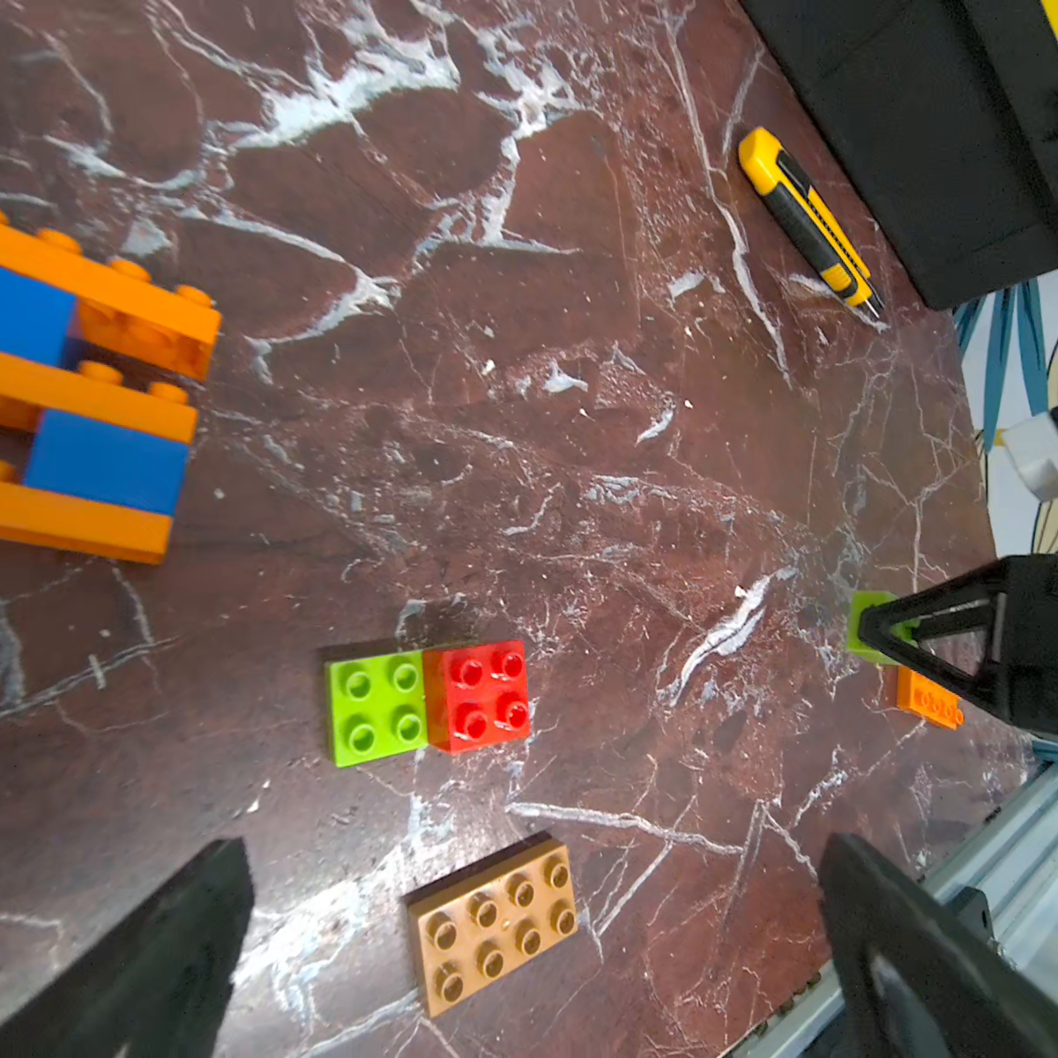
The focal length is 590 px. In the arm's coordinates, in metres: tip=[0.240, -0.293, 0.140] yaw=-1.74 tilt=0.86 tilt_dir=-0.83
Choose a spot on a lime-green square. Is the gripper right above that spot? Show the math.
Lime-green square: at (377, 711)
Going straight down, the gripper lands at: (309, 747)
Gap right in the picture ~ 0.020 m
Gap up in the picture ~ 0.010 m
Picture right, in the arm's axes = (cos(yaw), sin(yaw)) = (cos(-1.74), sin(-1.74)) = (-0.168, -0.986)
Picture up, in the arm's axes = (-sin(yaw), cos(yaw)) = (0.986, -0.168)
Move = gap right * picture right + gap up * picture up = 0.020 * (-0.168, -0.986) + 0.010 * (0.986, -0.168) = (0.007, -0.021) m
New position = tip + move = (0.240, -0.293) + (0.007, -0.021) = (0.247, -0.314) m
Length of the move = sqrt(0.007**2 + (-0.021)**2) = 0.022 m
Lined up (within 0.02 m)? 0.022 >= 0.02, so no
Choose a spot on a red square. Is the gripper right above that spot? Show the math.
Red square: at (479, 698)
Going straight down, the gripper lands at: (309, 747)
Gap right in the picture ~ 0.047 m
Gap up in the picture ~ 0.014 m
Picture right, in the arm's axes = (cos(yaw), sin(yaw)) = (cos(-1.74), sin(-1.74)) = (-0.168, -0.986)
Picture up, in the arm's axes = (-sin(yaw), cos(yaw)) = (0.986, -0.168)
Move = gap right * picture right + gap up * picture up = 0.047 * (-0.168, -0.986) + 0.014 * (0.986, -0.168) = (0.006, -0.049) m
New position = tip + move = (0.240, -0.293) + (0.006, -0.049) = (0.246, -0.342) m
Length of the move = sqrt(0.006**2 + (-0.049)**2) = 0.049 m
Lined up (within 0.02 m)? 0.049 >= 0.02, so no
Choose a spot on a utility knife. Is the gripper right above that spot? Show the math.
Utility knife: at (813, 219)
Going straight down, the gripper lands at: (309, 747)
Gap right in the picture ~ 0.296 m
Gap up in the picture ~ 0.286 m
Picture right, in the arm's axes = (cos(yaw), sin(yaw)) = (cos(-1.74), sin(-1.74)) = (-0.168, -0.986)
Picture up, in the arm's axes = (-sin(yaw), cos(yaw)) = (0.986, -0.168)
Move = gap right * picture right + gap up * picture up = 0.296 * (-0.168, -0.986) + 0.286 * (0.986, -0.168) = (0.232, -0.340) m
New position = tip + move = (0.240, -0.293) + (0.232, -0.340) = (0.472, -0.633) m
Length of the move = sqrt(0.232**2 + (-0.340)**2) = 0.412 m
Lined up (within 0.02 m)? 0.412 >= 0.02, so no
